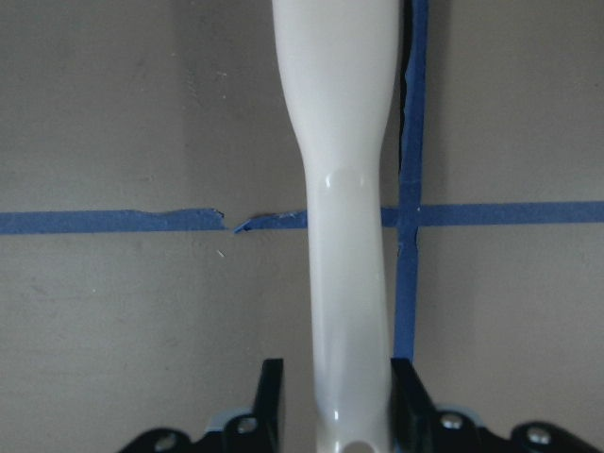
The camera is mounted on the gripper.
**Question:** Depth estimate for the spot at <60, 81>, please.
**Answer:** 18.0 cm.

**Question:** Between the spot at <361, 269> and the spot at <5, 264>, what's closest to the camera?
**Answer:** The spot at <361, 269>.

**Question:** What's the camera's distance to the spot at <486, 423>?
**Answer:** 22.1 cm.

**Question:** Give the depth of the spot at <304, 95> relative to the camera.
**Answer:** 12.9 cm.

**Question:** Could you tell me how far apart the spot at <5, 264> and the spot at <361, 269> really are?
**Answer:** 16.8 cm.

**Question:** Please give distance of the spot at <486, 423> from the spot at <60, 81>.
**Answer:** 25.4 cm.

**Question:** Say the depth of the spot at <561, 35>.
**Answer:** 18.1 cm.

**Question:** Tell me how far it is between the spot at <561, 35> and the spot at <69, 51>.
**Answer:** 20.3 cm.

